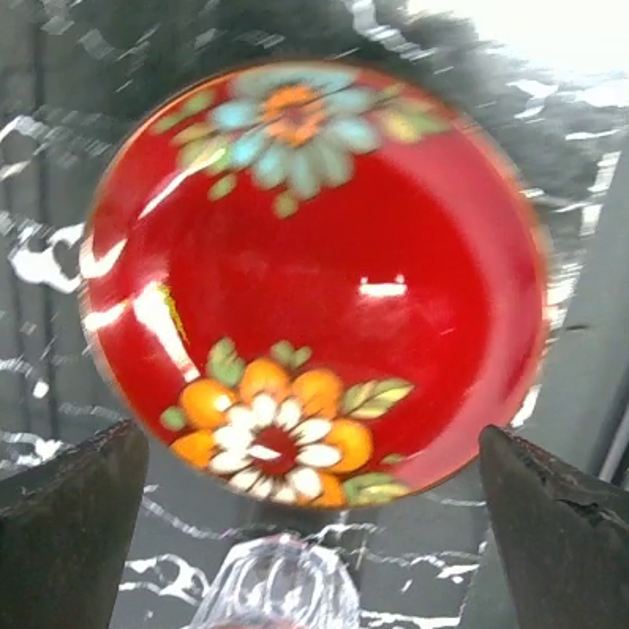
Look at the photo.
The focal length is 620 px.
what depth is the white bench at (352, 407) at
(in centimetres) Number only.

Not found.

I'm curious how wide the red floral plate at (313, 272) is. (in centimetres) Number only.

15.3

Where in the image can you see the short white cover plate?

No short white cover plate visible.

